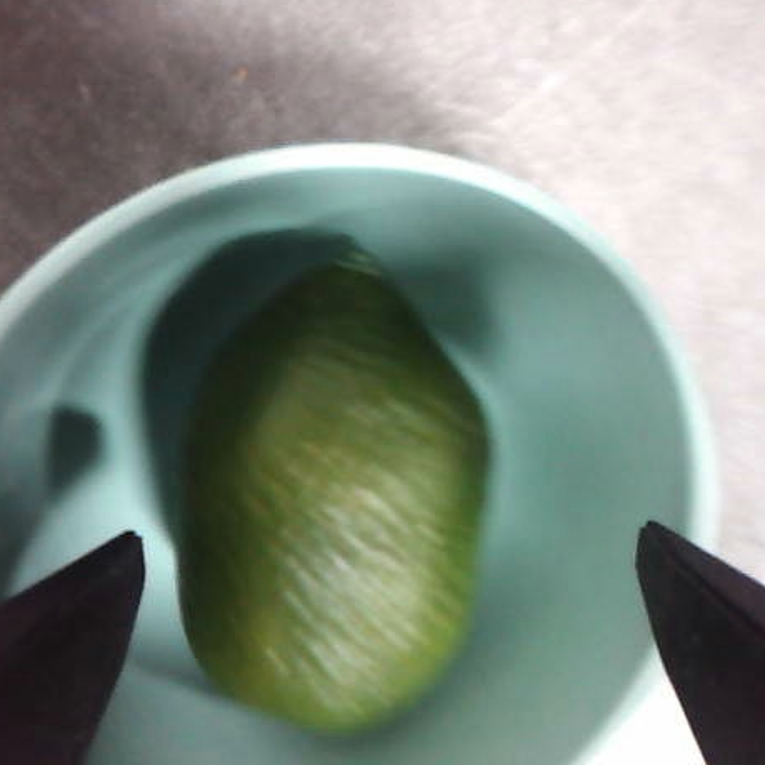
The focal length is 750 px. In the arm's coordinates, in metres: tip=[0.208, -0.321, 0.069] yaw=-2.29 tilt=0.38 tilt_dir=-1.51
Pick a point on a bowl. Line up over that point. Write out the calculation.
Bowl: at (45, 447)
Where the gripper would land: (400, 547)
Gap right in the picture ≈ -0.056 m
Gap up in the picture ≈ 0.015 m
Picture right, in the arm's axes = (cos(yaw), sin(yaw)) = (cos(-2.29), sin(-2.29)) = (-0.659, -0.752)
Picture up, in the arm's axes = (-sin(yaw), cos(yaw)) = (0.752, -0.659)
Move = gap right × picture right + gap up × picture up = -0.056 × (-0.659, -0.752) + 0.015 × (0.752, -0.659) = (0.048, 0.032) m
Goal = tip + move = (0.208, -0.321) + (0.048, 0.032) = (0.256, -0.289) m
Length of the move = √(0.048² + 0.032²) = 0.058 m
Already lined up (within 0.02 m)? 0.058 ≥ 0.02, so no
